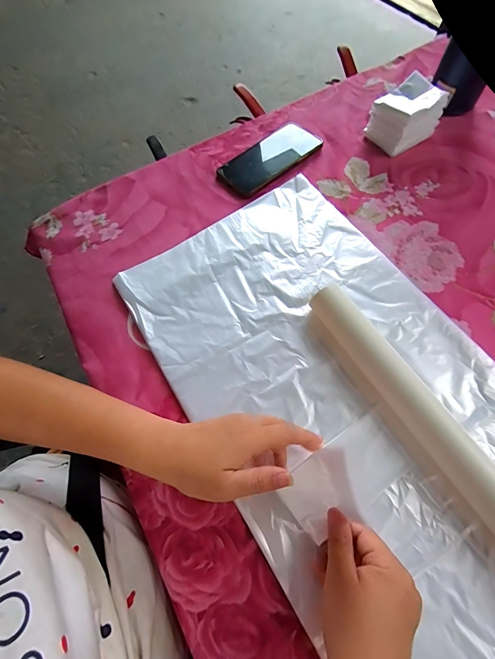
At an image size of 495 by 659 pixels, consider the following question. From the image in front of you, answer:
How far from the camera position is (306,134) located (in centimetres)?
47.8

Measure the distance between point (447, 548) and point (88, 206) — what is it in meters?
0.593

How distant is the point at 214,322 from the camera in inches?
14.84

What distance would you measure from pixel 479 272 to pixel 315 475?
0.319m

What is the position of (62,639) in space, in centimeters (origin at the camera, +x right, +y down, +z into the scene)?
(-11.3, 19.0, 18.9)

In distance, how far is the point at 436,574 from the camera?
0.267m

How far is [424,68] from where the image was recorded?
1.835 ft

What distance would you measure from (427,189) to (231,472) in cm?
45.4

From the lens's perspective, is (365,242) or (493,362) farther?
(365,242)

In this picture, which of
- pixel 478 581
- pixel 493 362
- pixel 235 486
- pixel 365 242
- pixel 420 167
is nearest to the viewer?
pixel 235 486

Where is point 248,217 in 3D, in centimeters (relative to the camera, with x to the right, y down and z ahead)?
(0.2, -15.6, 43.0)

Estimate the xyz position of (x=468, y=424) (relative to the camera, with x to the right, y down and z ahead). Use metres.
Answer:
(0.222, 0.096, 0.311)

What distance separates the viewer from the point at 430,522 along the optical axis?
0.282 m

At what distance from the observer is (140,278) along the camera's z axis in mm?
405

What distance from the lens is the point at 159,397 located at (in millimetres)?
346

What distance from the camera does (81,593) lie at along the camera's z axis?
0.741 ft

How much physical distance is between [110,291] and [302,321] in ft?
0.826

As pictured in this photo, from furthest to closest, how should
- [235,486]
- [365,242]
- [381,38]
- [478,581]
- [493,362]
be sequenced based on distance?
[381,38] > [365,242] > [493,362] > [478,581] > [235,486]

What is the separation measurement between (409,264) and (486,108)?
35.0cm

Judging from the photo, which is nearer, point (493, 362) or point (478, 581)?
point (478, 581)

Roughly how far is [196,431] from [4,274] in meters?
1.317

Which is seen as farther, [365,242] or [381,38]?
[381,38]

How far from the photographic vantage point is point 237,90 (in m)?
0.602
